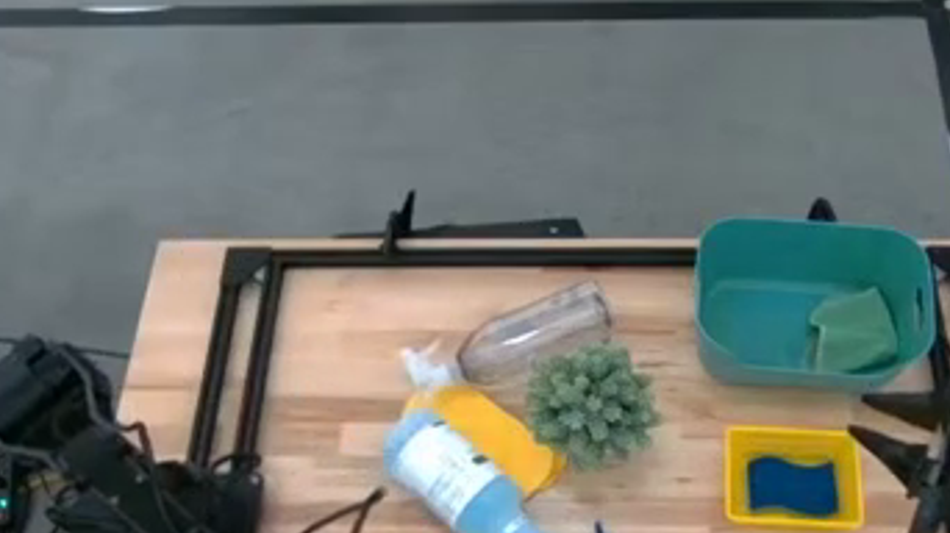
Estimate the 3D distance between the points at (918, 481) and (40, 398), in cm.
70.4
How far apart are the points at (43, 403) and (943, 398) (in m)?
0.730
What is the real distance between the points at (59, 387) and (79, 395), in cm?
2.3
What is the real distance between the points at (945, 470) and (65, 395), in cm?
71.3
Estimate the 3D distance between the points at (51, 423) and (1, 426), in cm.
3.9
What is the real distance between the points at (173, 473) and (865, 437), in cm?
66.9
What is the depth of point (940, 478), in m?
0.741
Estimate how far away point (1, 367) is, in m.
0.676
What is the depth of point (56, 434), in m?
0.716
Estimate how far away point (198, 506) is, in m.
0.905
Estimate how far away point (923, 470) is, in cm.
74.3
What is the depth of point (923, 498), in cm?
71.5
